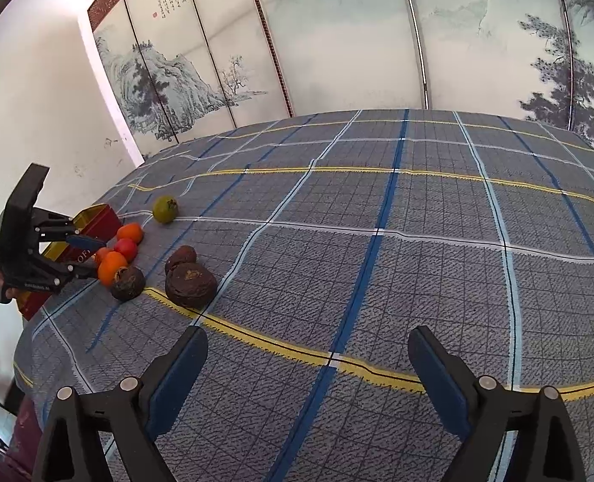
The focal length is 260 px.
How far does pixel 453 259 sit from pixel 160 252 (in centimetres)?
28.3

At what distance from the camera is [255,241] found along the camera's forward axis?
22.7cm

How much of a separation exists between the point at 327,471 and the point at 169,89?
5.600 feet

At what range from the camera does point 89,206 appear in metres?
1.445

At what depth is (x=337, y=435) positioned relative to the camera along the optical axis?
0.096 m

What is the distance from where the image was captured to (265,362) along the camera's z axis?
138mm

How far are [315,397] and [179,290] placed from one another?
0.389ft

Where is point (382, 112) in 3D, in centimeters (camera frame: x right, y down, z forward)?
(17.5, -27.1, 47.7)

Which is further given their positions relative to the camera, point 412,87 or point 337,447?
point 412,87

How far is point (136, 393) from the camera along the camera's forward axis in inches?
2.29

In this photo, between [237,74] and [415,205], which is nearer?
[415,205]

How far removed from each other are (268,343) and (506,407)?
13.0 cm

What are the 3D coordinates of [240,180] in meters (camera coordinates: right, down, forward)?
(-0.078, -0.085, 0.353)

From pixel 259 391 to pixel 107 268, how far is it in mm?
216

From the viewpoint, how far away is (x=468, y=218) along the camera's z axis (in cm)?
18.4

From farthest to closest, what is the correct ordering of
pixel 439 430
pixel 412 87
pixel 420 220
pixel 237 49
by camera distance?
pixel 237 49 > pixel 412 87 > pixel 420 220 > pixel 439 430

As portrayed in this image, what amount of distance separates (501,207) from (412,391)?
184 mm

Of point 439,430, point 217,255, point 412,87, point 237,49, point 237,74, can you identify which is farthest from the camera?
point 237,74

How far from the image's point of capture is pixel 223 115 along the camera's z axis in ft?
4.086

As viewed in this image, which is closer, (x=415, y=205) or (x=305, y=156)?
(x=415, y=205)

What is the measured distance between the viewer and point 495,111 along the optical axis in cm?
54.3

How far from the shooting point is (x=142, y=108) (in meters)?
1.376

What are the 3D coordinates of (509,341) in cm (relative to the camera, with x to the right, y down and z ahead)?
(11.7, 5.4, 10.0)
